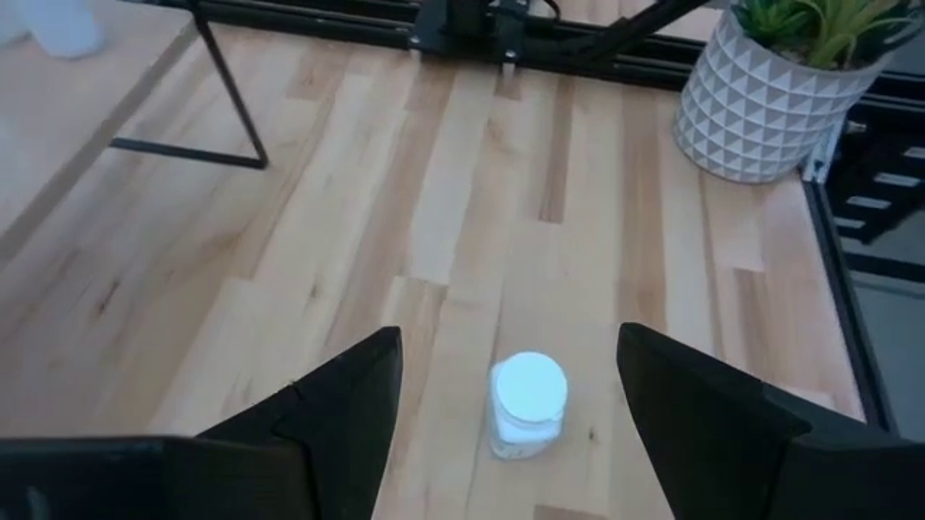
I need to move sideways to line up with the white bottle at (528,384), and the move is 2 cm to the right.
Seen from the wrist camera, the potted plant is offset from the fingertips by 25 cm to the right.
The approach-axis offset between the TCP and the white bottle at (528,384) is 12 cm.
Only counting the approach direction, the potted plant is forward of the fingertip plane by 31 cm.
